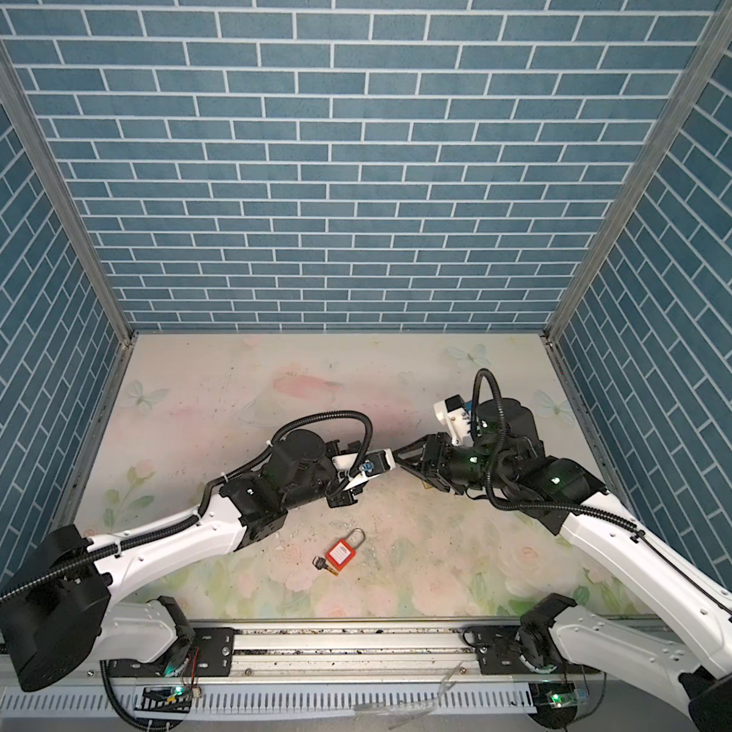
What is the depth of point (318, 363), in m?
1.173
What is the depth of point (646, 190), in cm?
92.6
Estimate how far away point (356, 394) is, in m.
1.109
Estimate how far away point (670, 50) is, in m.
0.768
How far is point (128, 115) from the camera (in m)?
0.838
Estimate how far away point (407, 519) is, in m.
0.909
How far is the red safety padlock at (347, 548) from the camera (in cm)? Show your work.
Edge pixels: (330, 566), (364, 531)
True size: about 9.4 cm
Size in pixels = sqrt((364 - 330)^2 + (566 - 531)^2) = 49 px
Focal length: about 450 px
Distance from the camera = focal length * true size / size in pixels = 450 * 9.4 / 49 = 86.3 cm
